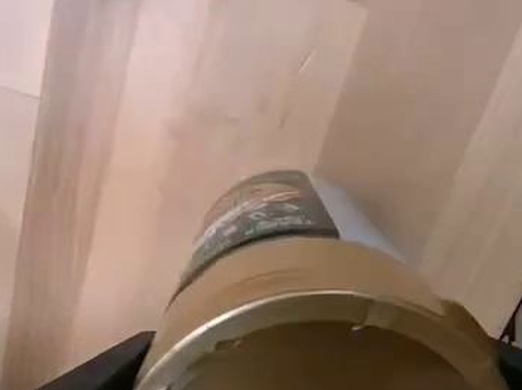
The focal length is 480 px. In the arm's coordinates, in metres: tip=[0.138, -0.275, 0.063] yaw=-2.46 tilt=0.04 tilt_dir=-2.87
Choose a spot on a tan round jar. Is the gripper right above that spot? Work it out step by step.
Tan round jar: at (318, 374)
Where the gripper would land: (299, 351)
Offset right in the image ≈ -0.003 m
Offset up in the image ≈ 0.019 m, ignoring height (the point only appears below the landing spot because of the viewpoint)
Image right, in the arm's axes = (cos(yaw), sin(yaw)) = (cos(-2.46), sin(-2.46)) = (-0.777, -0.630)
Image up, in the arm's axes = (-sin(yaw), cos(yaw)) = (0.630, -0.777)
Move = offset right × image right + offset up × image up = -0.003 × (-0.777, -0.630) + 0.019 × (0.630, -0.777) = (0.014, -0.013) m
Target = tip + move = (0.138, -0.275) + (0.014, -0.013) = (0.152, -0.288) m
Distance to move = √(0.014² + (-0.013)²) = 0.019 m
Lined up (within 0.02 m)? 0.019 < 0.02, so yes
